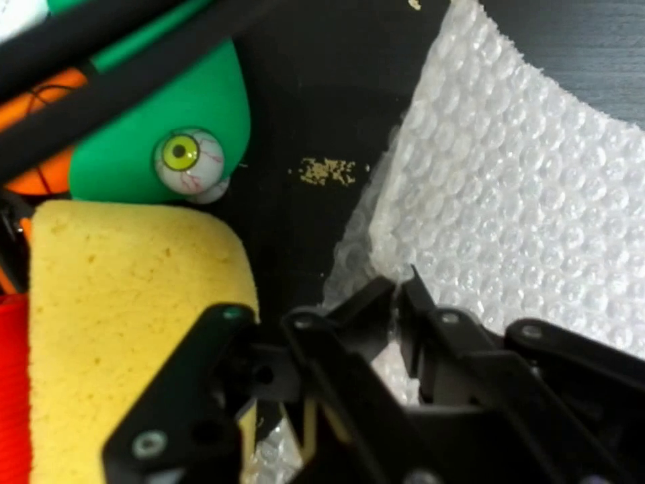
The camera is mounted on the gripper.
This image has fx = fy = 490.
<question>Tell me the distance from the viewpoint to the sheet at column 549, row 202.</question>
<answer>0.196 meters from the camera.</answer>
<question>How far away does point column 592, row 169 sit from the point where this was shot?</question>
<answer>Roughly 0.203 meters from the viewpoint.</answer>
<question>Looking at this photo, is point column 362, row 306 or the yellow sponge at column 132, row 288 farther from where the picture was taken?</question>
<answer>The yellow sponge at column 132, row 288, by depth.</answer>
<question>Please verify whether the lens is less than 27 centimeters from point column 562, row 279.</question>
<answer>Yes.</answer>
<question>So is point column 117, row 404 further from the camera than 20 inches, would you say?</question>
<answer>No.</answer>
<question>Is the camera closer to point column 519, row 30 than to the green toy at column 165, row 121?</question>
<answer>No.</answer>
